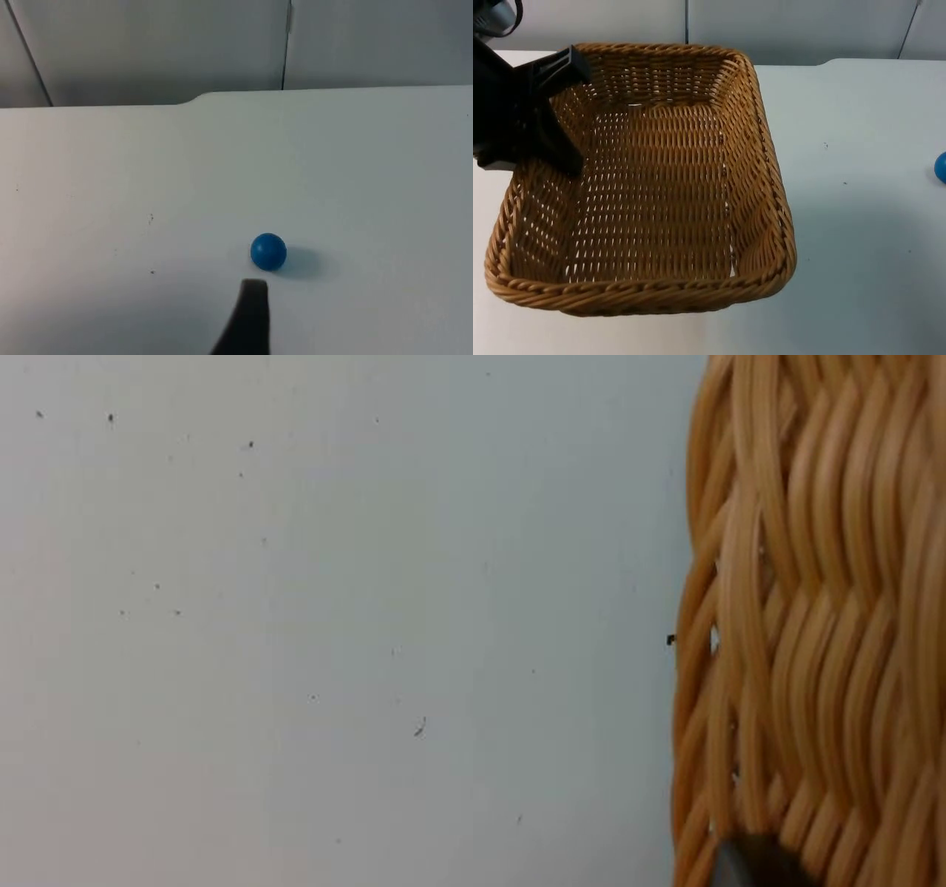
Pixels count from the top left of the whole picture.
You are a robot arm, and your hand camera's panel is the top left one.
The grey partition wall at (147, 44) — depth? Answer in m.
Around 0.732 m

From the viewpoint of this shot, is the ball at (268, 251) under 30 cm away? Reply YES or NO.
NO

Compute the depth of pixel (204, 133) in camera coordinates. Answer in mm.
Around 688 mm

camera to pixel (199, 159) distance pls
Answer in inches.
Around 25.7 in

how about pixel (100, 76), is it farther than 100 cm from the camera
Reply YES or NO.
NO

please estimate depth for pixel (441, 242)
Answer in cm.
Around 55.7 cm

